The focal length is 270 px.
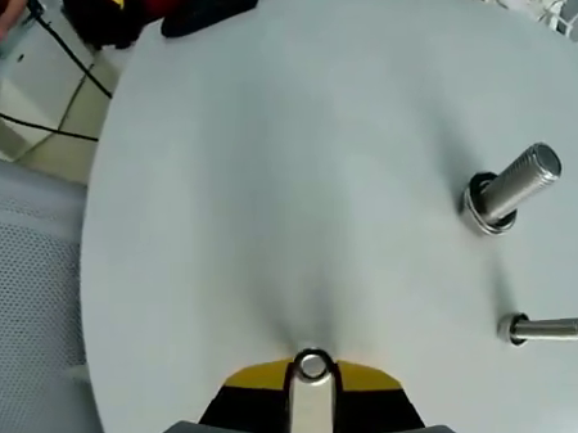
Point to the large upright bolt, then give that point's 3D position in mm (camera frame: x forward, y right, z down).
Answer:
(513, 188), at (92, 100, -16)

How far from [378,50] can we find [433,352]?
0.224 m

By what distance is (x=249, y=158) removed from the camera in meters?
0.163

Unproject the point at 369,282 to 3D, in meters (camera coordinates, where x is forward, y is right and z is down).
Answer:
(0.131, 0.040, 0.033)

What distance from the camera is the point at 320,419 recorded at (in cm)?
10.9

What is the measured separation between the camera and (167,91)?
0.655ft

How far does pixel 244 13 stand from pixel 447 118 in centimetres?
23.3

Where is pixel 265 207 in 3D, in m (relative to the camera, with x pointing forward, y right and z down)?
(0.151, -0.013, -0.005)

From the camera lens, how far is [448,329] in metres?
0.116

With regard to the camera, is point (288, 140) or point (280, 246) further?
point (288, 140)

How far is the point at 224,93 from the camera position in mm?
187

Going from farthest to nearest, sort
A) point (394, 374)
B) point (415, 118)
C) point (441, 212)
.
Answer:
point (415, 118), point (441, 212), point (394, 374)

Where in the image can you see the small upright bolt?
(547, 329)

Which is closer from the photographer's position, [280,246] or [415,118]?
[280,246]

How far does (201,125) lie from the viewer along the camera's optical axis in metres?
0.179

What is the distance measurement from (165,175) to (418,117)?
0.173 m

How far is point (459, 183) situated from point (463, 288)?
64 mm

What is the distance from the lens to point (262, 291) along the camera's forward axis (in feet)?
0.443

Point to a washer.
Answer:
(312, 364)

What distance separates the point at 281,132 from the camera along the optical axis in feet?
0.548
